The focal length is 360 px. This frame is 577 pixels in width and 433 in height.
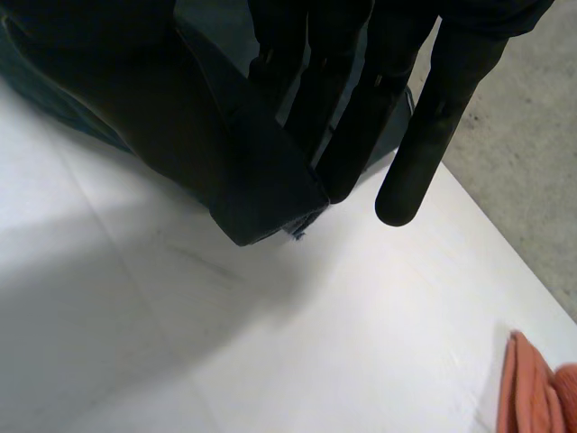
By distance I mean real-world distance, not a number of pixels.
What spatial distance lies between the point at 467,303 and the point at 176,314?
0.274 meters

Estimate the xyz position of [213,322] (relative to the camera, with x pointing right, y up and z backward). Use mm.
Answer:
(-32, -48, -156)

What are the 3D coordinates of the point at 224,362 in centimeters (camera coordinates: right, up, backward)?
(-2.6, -6.2, -14.8)

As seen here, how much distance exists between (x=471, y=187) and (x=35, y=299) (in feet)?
1.925

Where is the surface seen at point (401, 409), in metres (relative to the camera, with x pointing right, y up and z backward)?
(0.064, -0.108, -0.194)

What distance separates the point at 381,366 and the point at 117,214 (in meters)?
0.164

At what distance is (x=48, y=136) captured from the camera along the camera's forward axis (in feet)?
0.525

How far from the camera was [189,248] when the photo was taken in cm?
17.1

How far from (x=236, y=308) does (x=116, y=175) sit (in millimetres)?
86

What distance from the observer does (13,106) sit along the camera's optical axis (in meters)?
0.159

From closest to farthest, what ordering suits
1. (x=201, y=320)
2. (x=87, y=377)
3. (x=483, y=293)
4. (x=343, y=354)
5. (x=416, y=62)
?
1. (x=87, y=377)
2. (x=201, y=320)
3. (x=343, y=354)
4. (x=483, y=293)
5. (x=416, y=62)

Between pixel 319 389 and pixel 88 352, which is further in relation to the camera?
pixel 319 389

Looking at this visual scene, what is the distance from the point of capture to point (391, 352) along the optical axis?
21.7 cm

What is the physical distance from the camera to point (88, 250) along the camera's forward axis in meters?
0.141

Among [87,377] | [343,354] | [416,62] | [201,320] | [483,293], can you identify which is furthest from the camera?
[416,62]

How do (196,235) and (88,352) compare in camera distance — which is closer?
(88,352)

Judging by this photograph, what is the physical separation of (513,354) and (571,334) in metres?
0.260

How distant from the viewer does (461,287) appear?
332mm

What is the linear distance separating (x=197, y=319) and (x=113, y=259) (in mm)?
43

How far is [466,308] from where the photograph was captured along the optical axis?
0.313 meters

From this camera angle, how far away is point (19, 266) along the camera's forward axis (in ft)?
0.406

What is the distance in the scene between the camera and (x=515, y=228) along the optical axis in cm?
54.0
